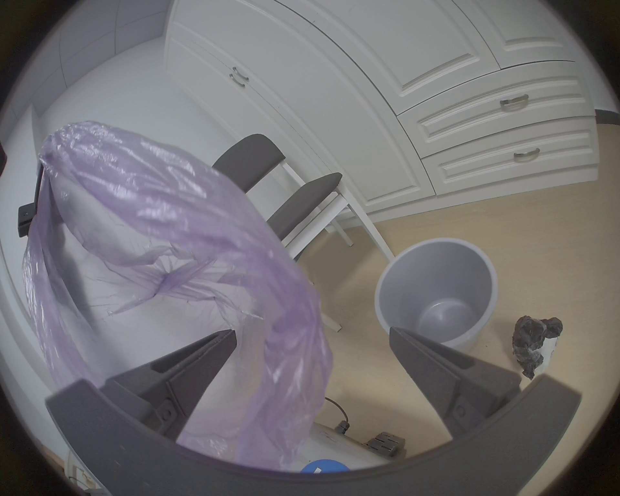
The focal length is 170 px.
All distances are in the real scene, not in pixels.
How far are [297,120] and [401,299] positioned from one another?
804mm

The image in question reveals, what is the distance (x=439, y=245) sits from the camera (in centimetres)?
30.1

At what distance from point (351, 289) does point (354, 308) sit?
10.2 cm

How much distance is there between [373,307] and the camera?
579 mm

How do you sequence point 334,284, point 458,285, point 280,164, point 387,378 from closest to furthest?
point 458,285 < point 387,378 < point 280,164 < point 334,284

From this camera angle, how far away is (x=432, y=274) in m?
0.358

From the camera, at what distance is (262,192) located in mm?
1159

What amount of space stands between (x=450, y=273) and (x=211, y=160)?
1276 millimetres

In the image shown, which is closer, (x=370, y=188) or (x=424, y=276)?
(x=424, y=276)

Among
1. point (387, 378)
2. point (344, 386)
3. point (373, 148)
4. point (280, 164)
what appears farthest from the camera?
point (280, 164)

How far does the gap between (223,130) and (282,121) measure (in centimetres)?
49.0

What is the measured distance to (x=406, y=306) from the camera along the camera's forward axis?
38.4 cm

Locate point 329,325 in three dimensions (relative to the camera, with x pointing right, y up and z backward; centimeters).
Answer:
(7.4, -28.9, -59.5)

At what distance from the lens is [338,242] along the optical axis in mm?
1089

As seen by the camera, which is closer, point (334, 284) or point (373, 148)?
point (373, 148)

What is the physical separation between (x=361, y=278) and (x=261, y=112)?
37.00 inches

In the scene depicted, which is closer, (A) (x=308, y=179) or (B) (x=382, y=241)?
(B) (x=382, y=241)

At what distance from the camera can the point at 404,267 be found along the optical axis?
1.174ft

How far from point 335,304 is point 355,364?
0.939ft

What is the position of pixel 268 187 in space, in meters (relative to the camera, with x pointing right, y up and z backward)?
(-0.298, 0.441, -1.160)

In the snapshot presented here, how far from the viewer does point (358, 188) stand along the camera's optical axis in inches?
31.37

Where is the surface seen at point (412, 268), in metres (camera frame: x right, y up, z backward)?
(0.244, -0.049, -0.360)

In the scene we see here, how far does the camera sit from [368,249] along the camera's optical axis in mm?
829
